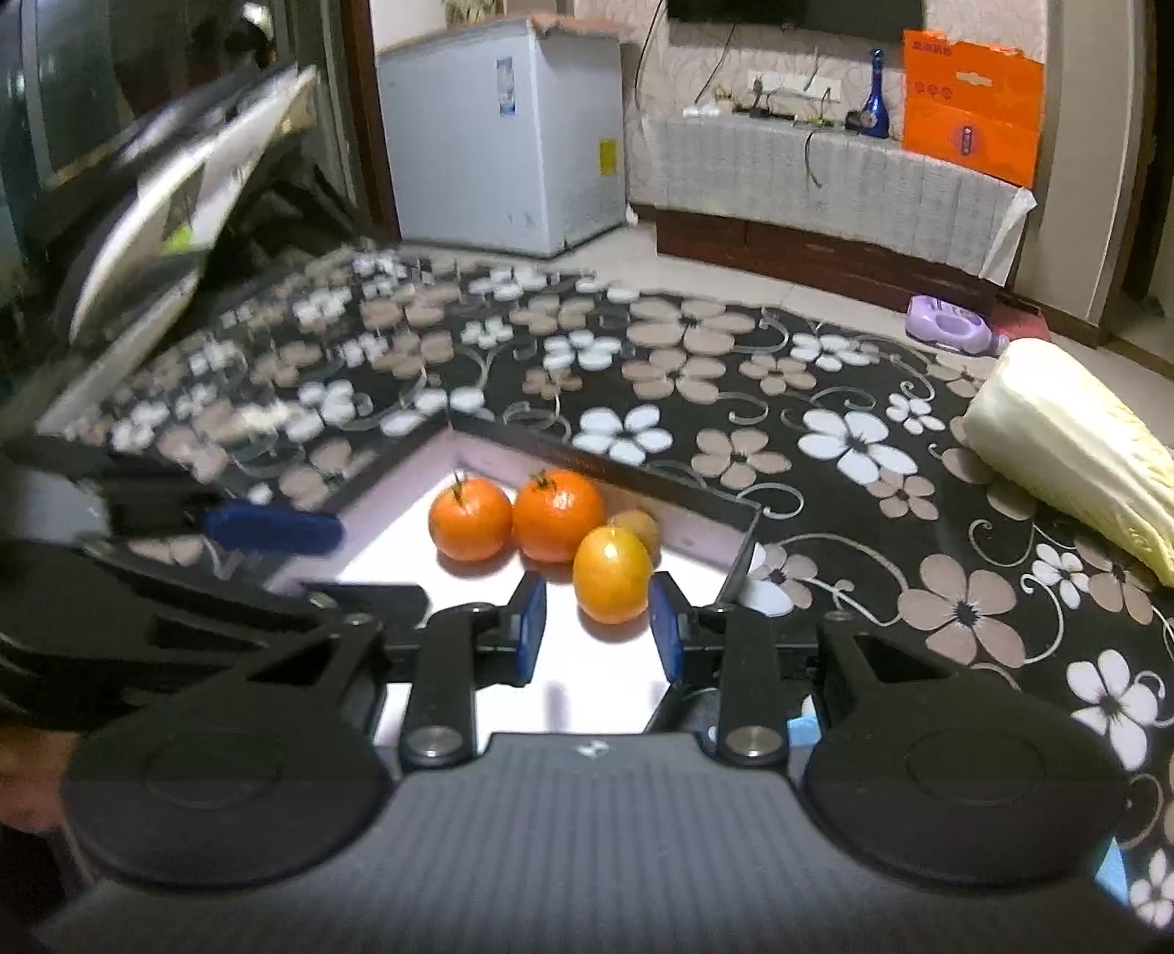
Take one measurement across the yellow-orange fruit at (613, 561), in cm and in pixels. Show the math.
Actual span ~ 3.9 cm
Edge pixels: (603, 624), (619, 527)
Span in pixels = sqrt((619 - 603)**2 + (624 - 527)**2) = 98 px
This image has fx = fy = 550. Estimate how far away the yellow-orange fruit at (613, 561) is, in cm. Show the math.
Depth = focal length * actual span / span in pixels = 550 * 3.9 / 98 = 21.9 cm
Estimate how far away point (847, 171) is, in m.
1.30
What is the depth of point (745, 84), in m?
1.64
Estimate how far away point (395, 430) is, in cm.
34.2
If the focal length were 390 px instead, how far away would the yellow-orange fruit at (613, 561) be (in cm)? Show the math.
Depth = focal length * actual span / span in pixels = 390 * 3.9 / 98 = 15.5 cm
